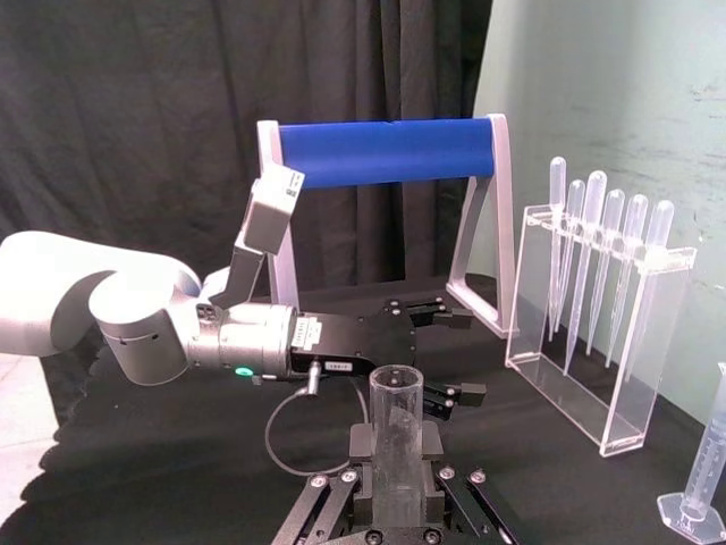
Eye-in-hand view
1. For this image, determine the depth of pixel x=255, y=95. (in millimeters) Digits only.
1124
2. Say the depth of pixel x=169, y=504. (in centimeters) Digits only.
35.9
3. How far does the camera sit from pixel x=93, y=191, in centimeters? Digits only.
118.5
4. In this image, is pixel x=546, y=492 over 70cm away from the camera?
No.
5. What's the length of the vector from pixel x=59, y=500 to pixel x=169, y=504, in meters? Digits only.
0.094
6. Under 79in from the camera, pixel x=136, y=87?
Yes.
